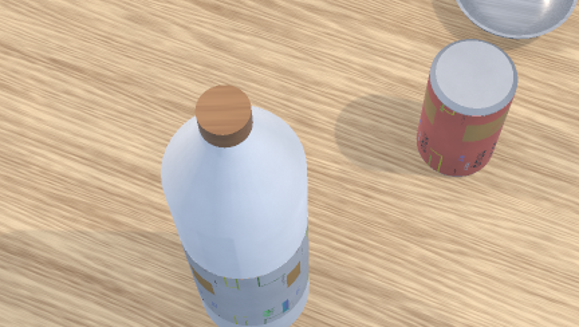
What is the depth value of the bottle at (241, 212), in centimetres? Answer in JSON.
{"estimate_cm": 58.6}

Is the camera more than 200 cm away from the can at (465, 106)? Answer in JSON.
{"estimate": false}

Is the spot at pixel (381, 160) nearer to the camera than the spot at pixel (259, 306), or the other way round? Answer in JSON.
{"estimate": "spot at pixel (259, 306)"}

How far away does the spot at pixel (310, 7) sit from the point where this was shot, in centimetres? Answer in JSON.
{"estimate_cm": 93.4}

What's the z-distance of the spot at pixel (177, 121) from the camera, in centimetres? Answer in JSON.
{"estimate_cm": 89.0}

